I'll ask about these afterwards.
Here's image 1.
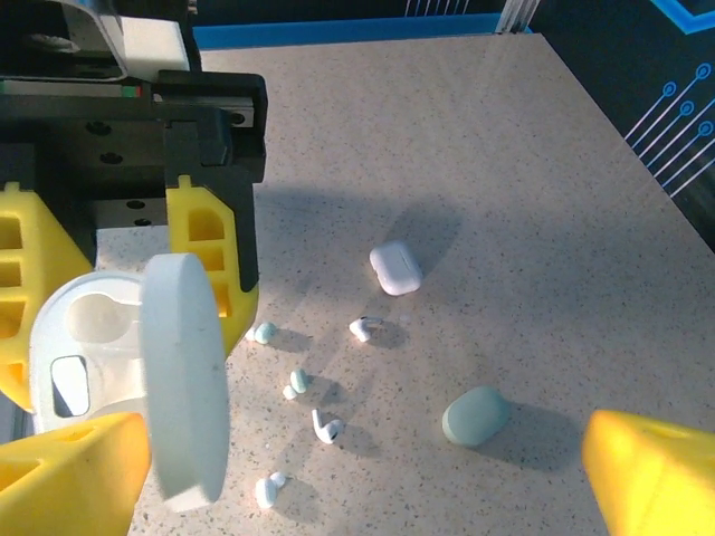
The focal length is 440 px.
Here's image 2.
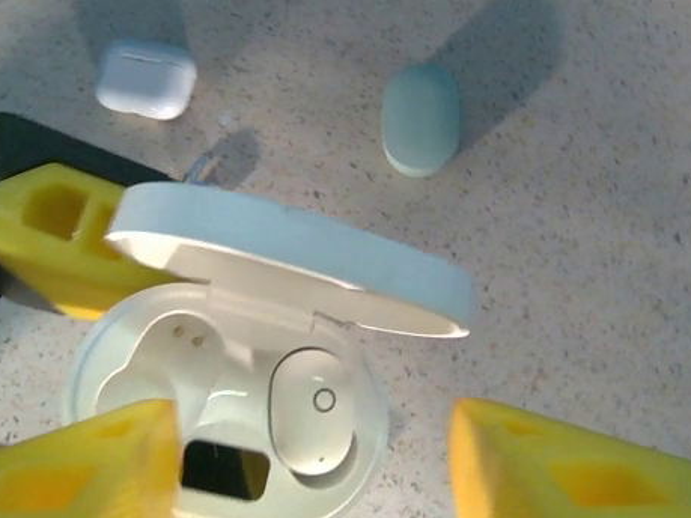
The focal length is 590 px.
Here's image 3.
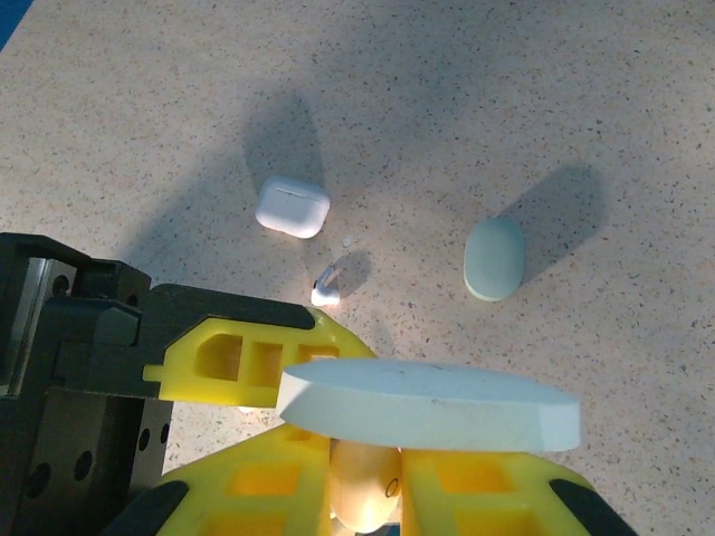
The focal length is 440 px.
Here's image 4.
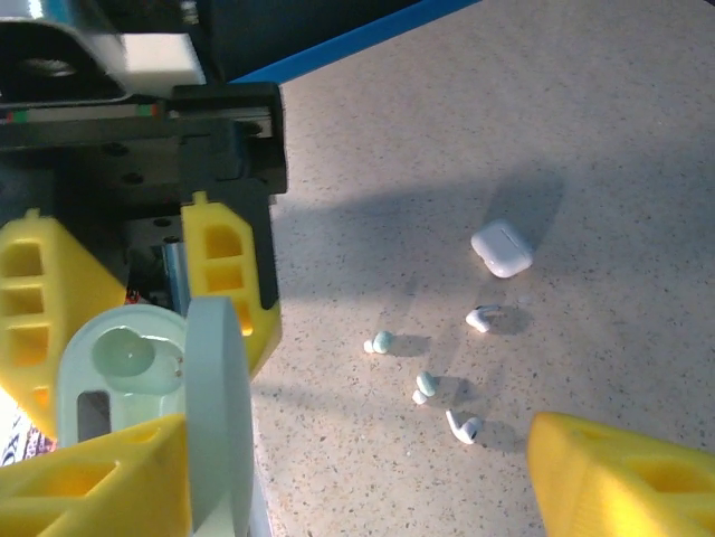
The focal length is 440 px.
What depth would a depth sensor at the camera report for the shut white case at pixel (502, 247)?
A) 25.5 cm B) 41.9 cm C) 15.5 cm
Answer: B
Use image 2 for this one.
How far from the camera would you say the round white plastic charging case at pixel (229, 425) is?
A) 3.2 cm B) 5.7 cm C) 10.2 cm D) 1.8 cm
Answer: C
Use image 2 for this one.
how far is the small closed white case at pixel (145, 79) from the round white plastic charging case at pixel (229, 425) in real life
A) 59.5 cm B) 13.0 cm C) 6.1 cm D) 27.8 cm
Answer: D
